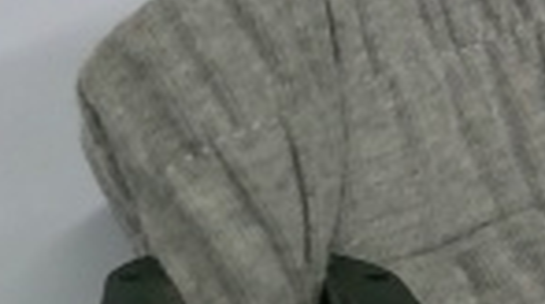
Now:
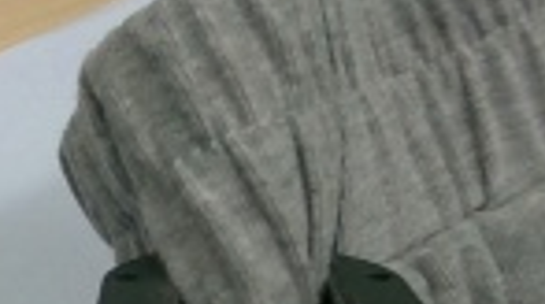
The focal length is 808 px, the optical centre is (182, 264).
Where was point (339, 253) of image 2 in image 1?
moved
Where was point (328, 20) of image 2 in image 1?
moved
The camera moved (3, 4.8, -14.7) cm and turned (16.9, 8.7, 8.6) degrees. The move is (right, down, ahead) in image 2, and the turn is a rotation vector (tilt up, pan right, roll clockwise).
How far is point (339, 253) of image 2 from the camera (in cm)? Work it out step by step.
Same point in image 1: it moved, so can't triangulate
Estimated depth ≈ 11.3 cm
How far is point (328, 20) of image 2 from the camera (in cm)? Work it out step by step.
Same point in image 1: it moved, so can't triangulate
Estimated depth ≈ 12.5 cm
